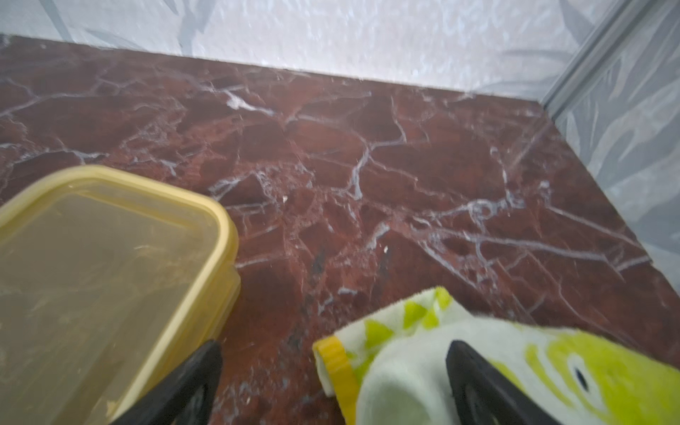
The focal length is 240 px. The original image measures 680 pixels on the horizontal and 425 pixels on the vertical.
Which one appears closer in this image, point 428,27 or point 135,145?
point 135,145

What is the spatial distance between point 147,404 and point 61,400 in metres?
0.135

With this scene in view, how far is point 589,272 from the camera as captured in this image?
20.7cm

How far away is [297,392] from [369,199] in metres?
0.157

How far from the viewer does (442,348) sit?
0.359 feet

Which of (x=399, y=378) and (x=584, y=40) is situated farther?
(x=584, y=40)

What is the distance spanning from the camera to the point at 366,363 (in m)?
0.145

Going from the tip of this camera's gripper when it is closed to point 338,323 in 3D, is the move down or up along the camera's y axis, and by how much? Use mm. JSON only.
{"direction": "down", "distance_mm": 21}

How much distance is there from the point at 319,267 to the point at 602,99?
0.452 meters

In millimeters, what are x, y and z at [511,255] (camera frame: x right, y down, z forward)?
(159, 34, 210)

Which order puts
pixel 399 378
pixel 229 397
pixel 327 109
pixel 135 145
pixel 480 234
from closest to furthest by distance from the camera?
pixel 399 378 → pixel 229 397 → pixel 480 234 → pixel 135 145 → pixel 327 109

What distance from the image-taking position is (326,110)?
0.316m

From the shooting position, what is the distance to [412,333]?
15.8 centimetres

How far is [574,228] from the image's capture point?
0.765 feet

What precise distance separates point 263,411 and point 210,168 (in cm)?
20.1

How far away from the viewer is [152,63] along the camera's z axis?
1.157ft

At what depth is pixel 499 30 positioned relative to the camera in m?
0.340

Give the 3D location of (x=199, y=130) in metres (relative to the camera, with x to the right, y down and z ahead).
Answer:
(-0.152, -0.089, 0.275)

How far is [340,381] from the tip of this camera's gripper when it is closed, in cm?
5.8

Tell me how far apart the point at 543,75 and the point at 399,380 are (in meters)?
0.487

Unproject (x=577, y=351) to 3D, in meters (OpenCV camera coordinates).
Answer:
(0.124, 0.065, 0.120)

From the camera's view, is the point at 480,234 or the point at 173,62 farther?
the point at 173,62

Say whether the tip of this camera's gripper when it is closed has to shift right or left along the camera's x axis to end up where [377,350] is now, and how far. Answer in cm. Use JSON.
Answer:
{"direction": "right", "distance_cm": 2.8}

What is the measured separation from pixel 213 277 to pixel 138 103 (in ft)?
0.985

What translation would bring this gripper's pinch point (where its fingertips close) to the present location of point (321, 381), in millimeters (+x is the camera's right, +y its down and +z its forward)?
(-7, 45, 51)

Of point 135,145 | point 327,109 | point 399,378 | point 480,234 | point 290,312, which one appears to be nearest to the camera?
point 399,378

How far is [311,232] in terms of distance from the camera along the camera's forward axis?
209 mm
